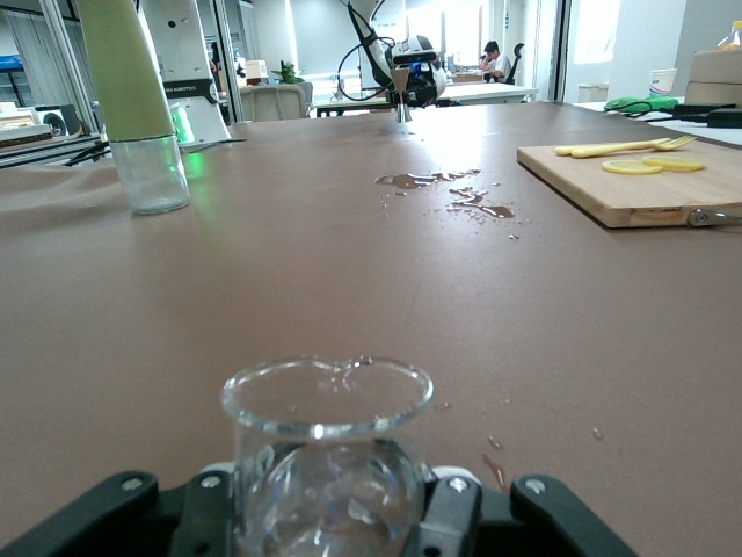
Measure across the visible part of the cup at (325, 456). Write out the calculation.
Physical size ≈ 5.9 cm
Opposite edges: (235, 456), (422, 456)
Size in the image = 422 - 235 = 187 px
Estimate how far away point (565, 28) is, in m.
1.43
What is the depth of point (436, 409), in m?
0.18
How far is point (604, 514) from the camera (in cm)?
13.6
